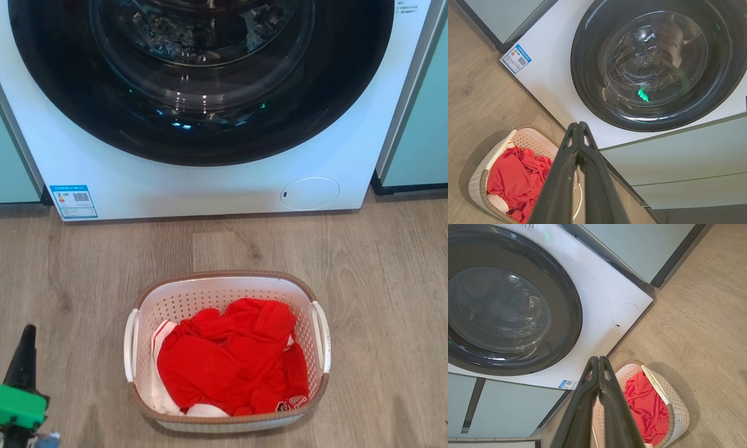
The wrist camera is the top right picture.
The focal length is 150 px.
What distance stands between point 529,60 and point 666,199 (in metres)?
1.231

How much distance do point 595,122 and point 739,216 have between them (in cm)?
120.6

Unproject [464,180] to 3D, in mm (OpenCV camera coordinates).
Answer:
(-347, 180, 361)

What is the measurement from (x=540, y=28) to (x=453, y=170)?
0.461m

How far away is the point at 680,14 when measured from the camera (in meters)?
0.372

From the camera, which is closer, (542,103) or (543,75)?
(543,75)

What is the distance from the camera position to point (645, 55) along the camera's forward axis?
473 millimetres

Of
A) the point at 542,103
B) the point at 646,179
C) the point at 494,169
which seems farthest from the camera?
the point at 646,179

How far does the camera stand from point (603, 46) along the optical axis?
17.71 inches

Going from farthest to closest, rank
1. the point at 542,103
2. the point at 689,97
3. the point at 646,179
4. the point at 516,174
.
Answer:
the point at 646,179 → the point at 542,103 → the point at 689,97 → the point at 516,174

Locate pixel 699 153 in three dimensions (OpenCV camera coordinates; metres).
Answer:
(0.460, 0.189, 0.731)

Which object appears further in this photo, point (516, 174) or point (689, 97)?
point (689, 97)

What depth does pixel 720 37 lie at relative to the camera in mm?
383

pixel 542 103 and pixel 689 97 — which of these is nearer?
pixel 689 97

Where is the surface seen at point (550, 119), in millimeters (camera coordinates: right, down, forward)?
(-222, 34, 705)

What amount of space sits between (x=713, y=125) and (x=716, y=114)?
0.070m

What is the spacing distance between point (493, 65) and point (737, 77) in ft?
2.598

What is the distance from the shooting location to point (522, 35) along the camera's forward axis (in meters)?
0.474

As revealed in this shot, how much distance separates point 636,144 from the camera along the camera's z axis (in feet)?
2.462

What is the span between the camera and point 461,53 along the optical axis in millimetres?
453

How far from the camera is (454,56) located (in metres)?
0.431

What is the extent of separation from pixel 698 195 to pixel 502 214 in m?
1.117

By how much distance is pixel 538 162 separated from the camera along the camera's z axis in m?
0.489
